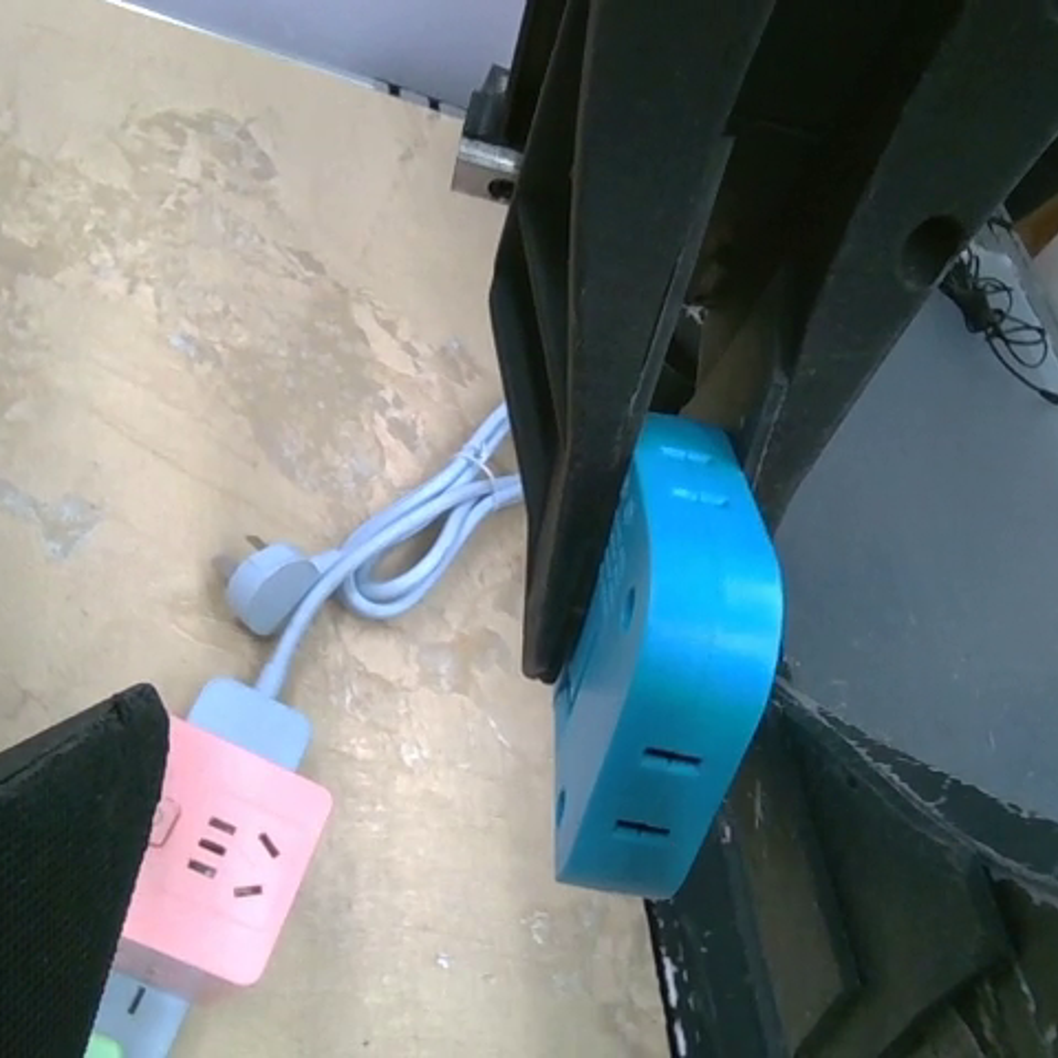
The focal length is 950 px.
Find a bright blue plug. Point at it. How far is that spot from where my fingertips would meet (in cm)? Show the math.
Where the fingertips would meet: pixel (457, 693), depth ≈ 14.8 cm
Bright blue plug: pixel (666, 684), depth ≈ 11.0 cm
Forward = object depth - fingertip depth = 11.0 - 14.8 = -3.8 cm
Right of the fingertips ≈ 2.6 cm
Down from the fingertips ≈ -0.7 cm
Straight-line distance = √(forward² + right² + down²) = √((-3.8)² + 2.6² + (-0.7)²) = 4.7 cm
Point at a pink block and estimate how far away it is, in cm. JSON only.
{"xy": [243, 814], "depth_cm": 27.1}
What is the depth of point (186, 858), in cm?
25.8
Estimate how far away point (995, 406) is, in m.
0.76
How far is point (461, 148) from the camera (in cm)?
16.7
